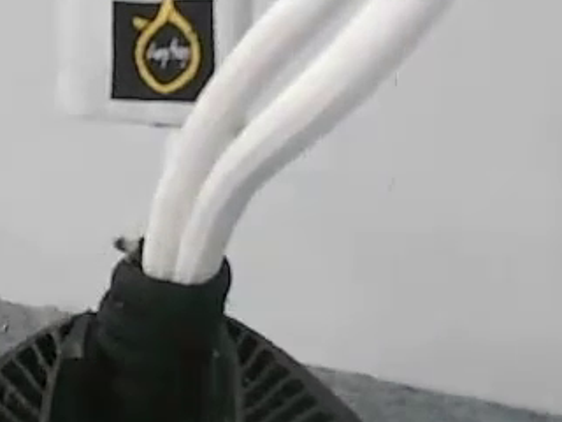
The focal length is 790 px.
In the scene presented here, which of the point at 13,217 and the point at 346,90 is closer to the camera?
the point at 346,90

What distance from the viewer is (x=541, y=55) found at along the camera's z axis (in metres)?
0.333

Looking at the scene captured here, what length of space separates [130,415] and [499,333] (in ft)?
1.115

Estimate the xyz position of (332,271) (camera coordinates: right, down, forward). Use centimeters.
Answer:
(2.9, 3.4, 45.1)

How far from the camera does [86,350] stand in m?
0.119

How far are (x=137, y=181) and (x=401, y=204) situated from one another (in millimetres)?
160

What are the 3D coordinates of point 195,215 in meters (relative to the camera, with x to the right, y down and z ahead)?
(-0.012, 0.001, 0.109)

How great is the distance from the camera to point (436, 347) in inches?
17.86

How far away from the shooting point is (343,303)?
18.17 inches

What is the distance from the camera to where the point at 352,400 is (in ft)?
1.547

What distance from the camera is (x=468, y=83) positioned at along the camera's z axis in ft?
1.155

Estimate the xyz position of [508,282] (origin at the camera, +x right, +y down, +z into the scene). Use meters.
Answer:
(0.112, 0.035, 0.409)

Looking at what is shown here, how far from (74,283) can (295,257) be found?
185 mm

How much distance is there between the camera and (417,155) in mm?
385

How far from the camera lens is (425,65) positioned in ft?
1.166

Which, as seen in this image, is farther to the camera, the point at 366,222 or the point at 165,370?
the point at 366,222

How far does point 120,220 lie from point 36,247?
8.9cm

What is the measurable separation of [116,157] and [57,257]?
118 millimetres

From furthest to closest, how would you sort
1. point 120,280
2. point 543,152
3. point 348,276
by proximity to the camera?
point 348,276
point 543,152
point 120,280

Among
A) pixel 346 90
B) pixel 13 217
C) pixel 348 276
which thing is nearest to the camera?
pixel 346 90

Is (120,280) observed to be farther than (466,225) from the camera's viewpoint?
No

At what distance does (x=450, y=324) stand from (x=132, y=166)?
0.199m

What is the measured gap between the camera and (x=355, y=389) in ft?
1.569
